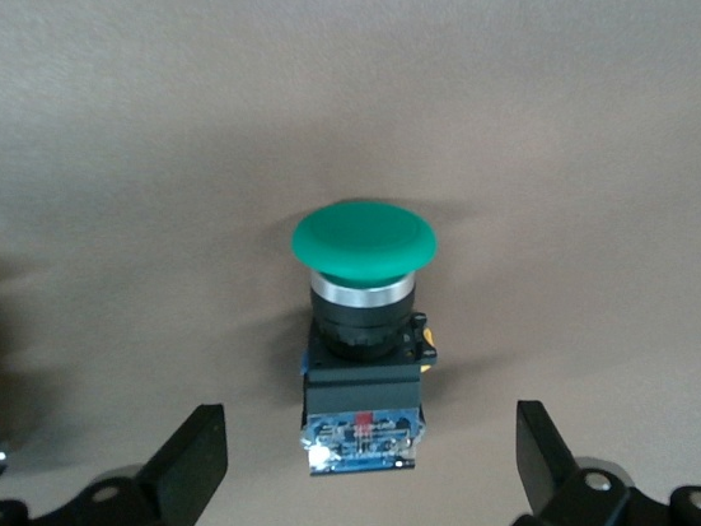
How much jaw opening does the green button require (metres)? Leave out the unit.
0.037
